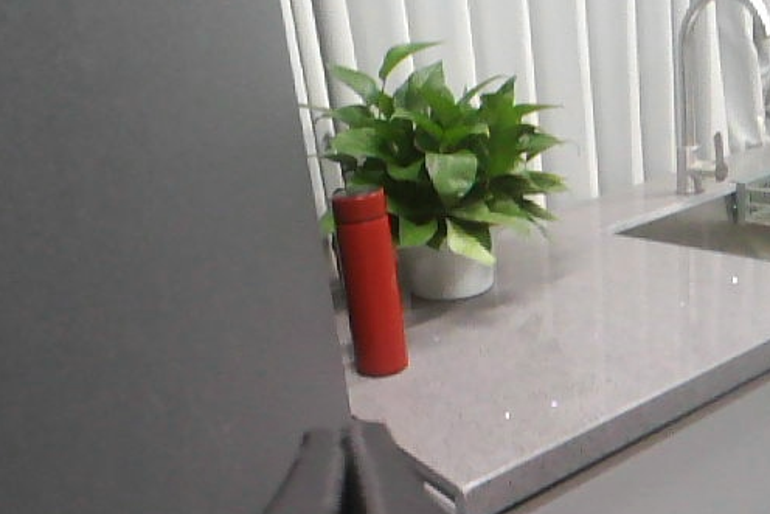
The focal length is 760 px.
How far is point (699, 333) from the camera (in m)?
0.95
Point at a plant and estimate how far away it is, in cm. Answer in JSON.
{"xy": [443, 174], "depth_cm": 107.2}
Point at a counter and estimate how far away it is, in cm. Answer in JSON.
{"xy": [590, 361], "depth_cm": 92.7}
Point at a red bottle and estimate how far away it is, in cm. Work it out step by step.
Pixel: (371, 284)
Edge pixels: (357, 192), (382, 377)
Apparent span = sqrt((382 - 357)^2 + (377 - 192)^2) = 187 px
True span ≈ 24.1 cm
Depth = focal length * true span / apparent span = 760 * 24.1 / 187 = 97.9 cm
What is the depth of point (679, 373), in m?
0.87
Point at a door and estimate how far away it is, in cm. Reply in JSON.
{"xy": [79, 221], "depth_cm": 41.0}
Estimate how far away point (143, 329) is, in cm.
44.1
